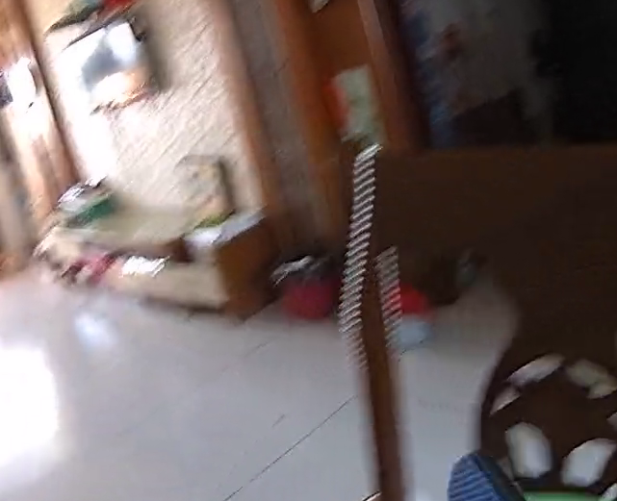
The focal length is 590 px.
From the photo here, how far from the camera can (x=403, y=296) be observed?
2.097 m

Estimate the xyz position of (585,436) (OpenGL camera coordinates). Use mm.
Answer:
(230, -144, -428)

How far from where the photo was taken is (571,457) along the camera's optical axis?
0.445m

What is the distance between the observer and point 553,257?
0.420 metres

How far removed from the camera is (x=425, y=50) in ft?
6.998

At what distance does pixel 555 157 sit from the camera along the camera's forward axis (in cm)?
40.7

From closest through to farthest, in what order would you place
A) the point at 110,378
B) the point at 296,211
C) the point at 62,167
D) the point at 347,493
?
1. the point at 347,493
2. the point at 110,378
3. the point at 296,211
4. the point at 62,167

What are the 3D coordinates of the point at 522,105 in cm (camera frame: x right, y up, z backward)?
(115.3, 77.4, -295.9)

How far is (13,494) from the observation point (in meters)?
1.632

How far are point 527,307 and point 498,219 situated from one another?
0.072 meters

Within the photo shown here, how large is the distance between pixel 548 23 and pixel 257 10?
2.054 metres

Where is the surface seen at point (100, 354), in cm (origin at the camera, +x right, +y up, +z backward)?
(-94.9, -47.5, -257.5)

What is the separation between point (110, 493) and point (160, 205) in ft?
6.619

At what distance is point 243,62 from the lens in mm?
2417

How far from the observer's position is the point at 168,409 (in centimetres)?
199.6

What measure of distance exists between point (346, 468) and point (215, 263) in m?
1.244

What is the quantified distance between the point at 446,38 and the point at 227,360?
5.244ft

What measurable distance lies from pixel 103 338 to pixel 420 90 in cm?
186.5

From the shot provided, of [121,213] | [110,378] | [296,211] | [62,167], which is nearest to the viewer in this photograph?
[110,378]

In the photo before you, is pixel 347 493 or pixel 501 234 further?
pixel 347 493

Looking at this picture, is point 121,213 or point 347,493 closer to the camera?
point 347,493

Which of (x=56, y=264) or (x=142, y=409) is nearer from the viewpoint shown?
(x=142, y=409)

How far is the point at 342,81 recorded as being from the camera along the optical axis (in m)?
2.165
